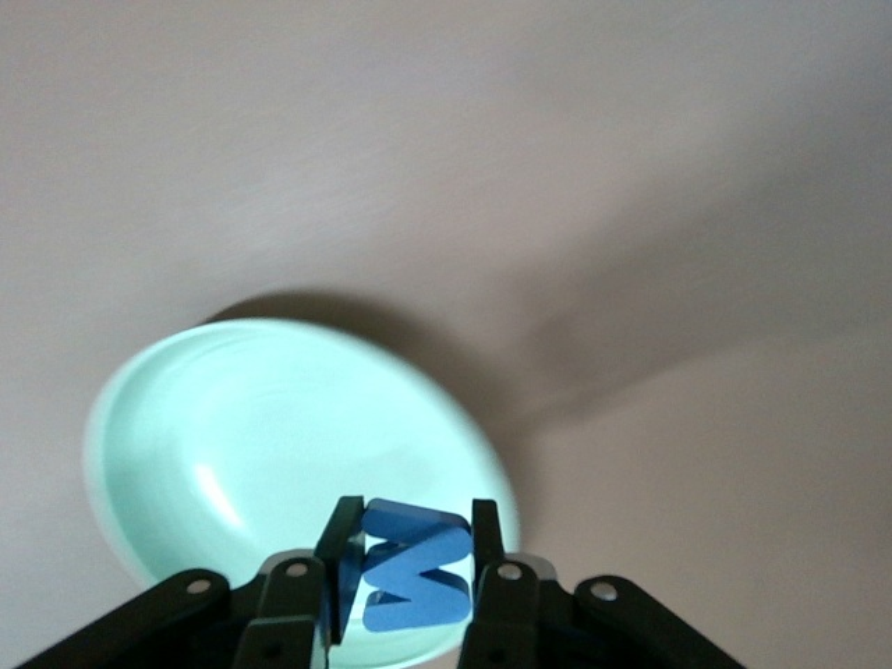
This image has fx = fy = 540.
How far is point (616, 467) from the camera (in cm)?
24.4
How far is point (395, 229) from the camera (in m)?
0.216
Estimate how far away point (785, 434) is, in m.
0.227
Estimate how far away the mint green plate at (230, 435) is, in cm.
26.0
